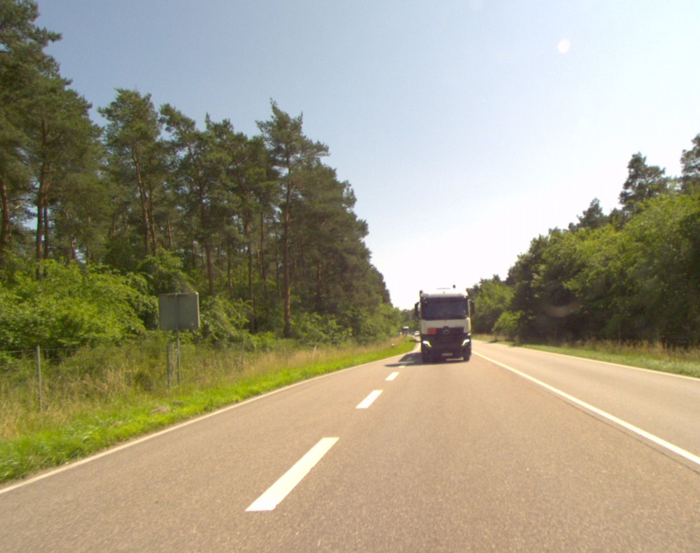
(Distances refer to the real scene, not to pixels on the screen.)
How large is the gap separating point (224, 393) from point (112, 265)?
73.5 feet

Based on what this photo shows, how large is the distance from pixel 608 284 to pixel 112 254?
112 feet

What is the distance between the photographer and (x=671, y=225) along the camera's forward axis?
25.9 meters

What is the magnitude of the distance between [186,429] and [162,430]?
547 mm

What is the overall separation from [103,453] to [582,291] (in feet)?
118

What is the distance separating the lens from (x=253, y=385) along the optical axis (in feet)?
51.3

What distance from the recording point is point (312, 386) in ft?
53.5

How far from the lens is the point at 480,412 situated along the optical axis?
9.33 meters

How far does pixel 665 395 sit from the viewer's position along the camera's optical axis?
9796 mm

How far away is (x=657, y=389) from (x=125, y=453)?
36.9 feet

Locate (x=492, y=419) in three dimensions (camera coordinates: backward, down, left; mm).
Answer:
(-8435, 2600, -2625)

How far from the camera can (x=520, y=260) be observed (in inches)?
2264

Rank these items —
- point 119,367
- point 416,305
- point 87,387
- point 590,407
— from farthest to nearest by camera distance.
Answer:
point 416,305 > point 119,367 > point 87,387 > point 590,407

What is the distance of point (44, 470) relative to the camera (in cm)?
680

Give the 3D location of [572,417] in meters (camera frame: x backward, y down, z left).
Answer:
(-8.08, 2.51, -4.02)

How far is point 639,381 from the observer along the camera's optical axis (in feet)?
40.4

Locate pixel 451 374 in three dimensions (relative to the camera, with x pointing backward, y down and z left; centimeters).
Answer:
(-1748, 362, -386)

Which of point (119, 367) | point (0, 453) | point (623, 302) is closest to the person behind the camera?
point (0, 453)

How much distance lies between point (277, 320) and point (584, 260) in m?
27.1

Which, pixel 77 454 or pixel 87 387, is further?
pixel 87 387

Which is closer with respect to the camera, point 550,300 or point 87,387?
point 87,387

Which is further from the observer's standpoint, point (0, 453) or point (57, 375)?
point (57, 375)

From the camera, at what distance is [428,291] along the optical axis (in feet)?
80.4
